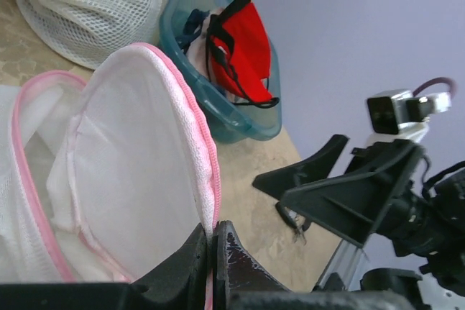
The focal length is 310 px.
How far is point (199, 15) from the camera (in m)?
0.506
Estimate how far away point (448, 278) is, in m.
0.333
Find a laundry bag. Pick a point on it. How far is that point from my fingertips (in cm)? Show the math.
Where the fingertips would meet: pixel (216, 228), depth ≈ 14.8 cm
Laundry bag: pixel (87, 28), depth ≈ 31.3 cm
Ahead = object depth - fingertip depth = 31.3 - 14.8 = 16.5 cm
Right of the fingertips ≈ -14.1 cm
Down from the fingertips ≈ -17.5 cm
Distance = √(ahead² + right² + down²) = √(16.5² + (-14.1)² + (-17.5)²) = 27.9 cm
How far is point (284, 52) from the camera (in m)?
0.750
